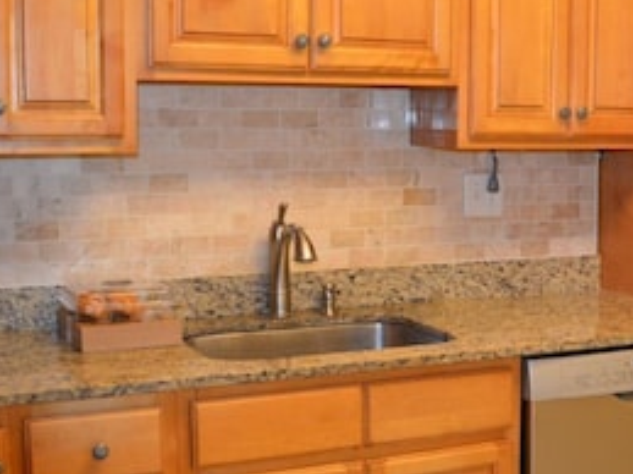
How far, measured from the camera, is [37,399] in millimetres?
2154

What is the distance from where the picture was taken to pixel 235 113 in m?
2.87

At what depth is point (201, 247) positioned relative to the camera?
9.41 ft

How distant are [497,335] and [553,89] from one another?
2.19 ft

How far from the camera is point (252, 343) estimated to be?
282 centimetres

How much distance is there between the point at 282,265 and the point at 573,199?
952 millimetres

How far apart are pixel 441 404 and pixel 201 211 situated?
0.82m

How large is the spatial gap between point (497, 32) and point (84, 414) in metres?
1.34

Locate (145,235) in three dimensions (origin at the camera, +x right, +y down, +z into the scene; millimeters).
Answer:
(-416, -3, 2819)

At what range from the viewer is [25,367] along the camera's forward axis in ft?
7.68

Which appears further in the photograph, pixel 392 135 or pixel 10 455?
pixel 392 135

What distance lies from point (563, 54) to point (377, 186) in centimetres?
61

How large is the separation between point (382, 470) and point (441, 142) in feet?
2.90

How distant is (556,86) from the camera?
2797 mm

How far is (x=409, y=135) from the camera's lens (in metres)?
3.03

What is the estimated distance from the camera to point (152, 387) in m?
2.22

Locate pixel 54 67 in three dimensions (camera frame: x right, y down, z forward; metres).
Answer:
(-0.54, -0.36, 2.41)

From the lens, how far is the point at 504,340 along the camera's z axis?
2.55 meters

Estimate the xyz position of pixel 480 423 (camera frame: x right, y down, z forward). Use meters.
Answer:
(0.37, 0.42, 2.48)

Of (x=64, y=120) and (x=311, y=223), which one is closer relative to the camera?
(x=64, y=120)

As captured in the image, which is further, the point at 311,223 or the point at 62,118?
the point at 311,223
